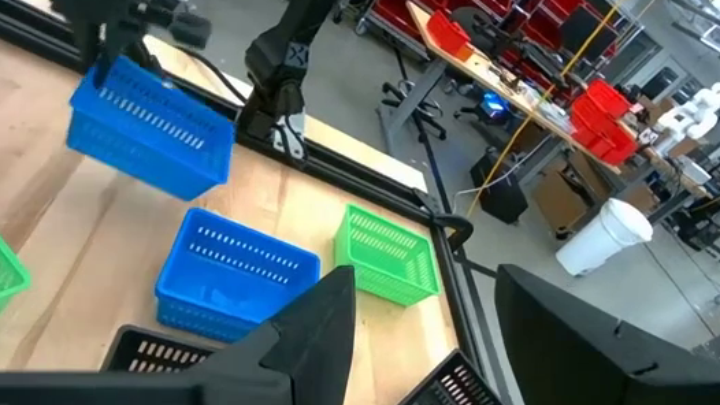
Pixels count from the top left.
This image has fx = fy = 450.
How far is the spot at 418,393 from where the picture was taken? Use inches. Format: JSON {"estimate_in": 19.5}
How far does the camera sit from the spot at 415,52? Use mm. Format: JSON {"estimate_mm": 4230}
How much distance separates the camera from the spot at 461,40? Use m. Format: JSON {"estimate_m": 2.294}
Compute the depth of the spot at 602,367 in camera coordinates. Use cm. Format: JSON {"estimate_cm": 6.1}
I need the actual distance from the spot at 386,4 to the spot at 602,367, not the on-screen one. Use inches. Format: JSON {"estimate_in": 170.1}
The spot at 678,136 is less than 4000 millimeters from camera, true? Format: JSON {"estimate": true}
